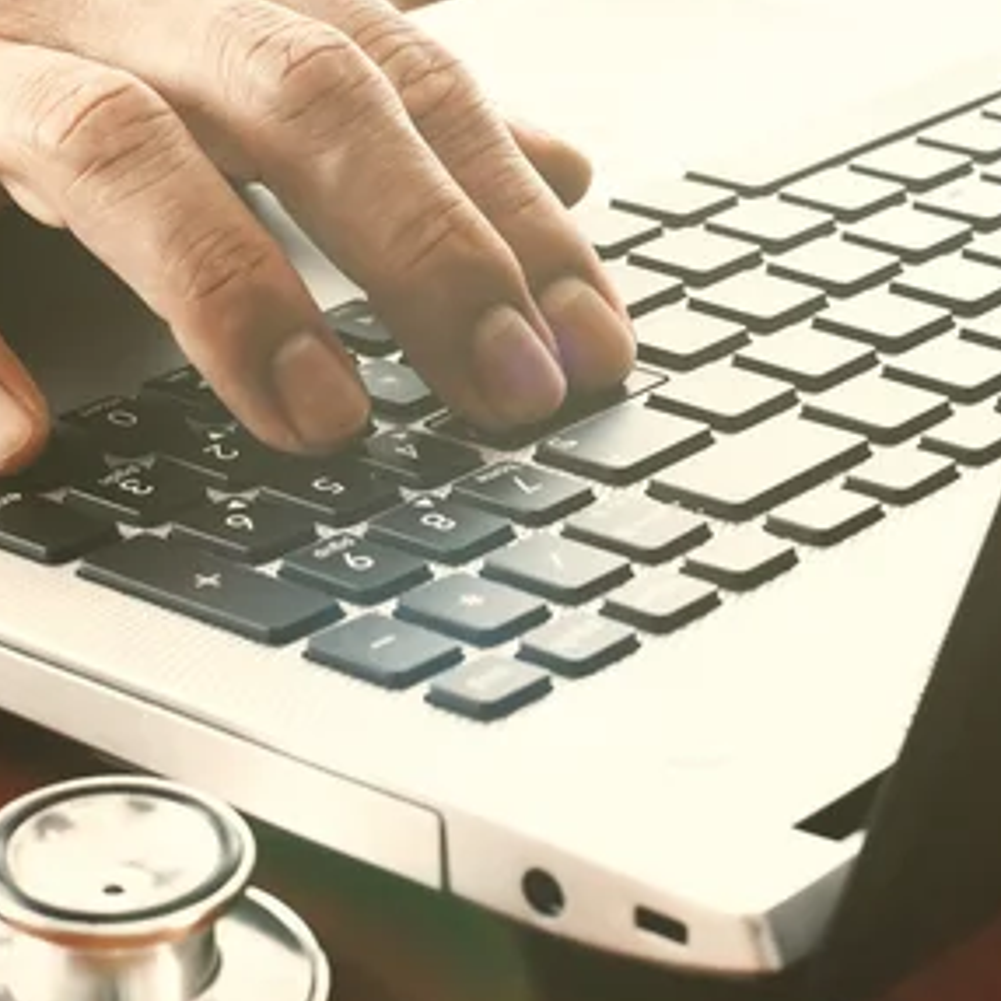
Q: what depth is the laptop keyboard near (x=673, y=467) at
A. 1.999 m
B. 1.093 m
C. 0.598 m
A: C. 0.598 m
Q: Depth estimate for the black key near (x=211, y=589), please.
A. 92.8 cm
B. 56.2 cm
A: B. 56.2 cm
